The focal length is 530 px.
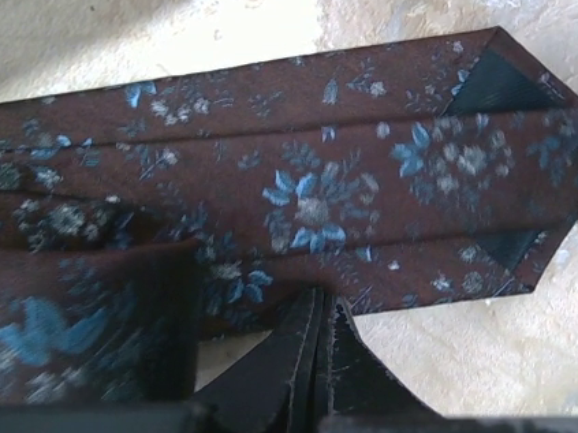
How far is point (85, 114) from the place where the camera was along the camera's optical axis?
0.14m

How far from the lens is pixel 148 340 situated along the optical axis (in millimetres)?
97

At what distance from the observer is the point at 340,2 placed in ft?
0.47

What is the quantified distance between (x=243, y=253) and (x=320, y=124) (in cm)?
3.9

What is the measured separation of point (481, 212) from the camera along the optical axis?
0.14 meters

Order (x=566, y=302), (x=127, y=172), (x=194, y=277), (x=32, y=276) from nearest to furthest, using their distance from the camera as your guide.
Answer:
1. (x=32, y=276)
2. (x=194, y=277)
3. (x=127, y=172)
4. (x=566, y=302)

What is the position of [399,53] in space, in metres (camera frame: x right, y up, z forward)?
(0.030, 0.044, 0.142)

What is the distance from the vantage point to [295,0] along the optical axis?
0.14 meters

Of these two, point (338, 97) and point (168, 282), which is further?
point (338, 97)

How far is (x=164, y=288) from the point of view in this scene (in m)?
0.10

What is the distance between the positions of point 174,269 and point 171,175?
40mm

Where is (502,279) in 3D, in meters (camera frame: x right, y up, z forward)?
(0.062, -0.018, 0.149)

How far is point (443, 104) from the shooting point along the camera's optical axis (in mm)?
143

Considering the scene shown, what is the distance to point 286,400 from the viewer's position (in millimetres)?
78

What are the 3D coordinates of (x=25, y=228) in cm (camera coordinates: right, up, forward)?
(-6.1, -0.3, 13.2)

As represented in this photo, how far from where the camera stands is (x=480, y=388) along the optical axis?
162 mm

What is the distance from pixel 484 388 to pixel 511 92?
0.09m

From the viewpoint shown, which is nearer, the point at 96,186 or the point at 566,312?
the point at 96,186

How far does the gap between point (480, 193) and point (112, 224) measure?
0.09 meters

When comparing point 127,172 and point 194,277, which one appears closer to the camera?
point 194,277

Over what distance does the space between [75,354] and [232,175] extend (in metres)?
0.06

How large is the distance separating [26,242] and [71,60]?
0.05 metres

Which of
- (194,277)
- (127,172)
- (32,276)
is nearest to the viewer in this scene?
(32,276)
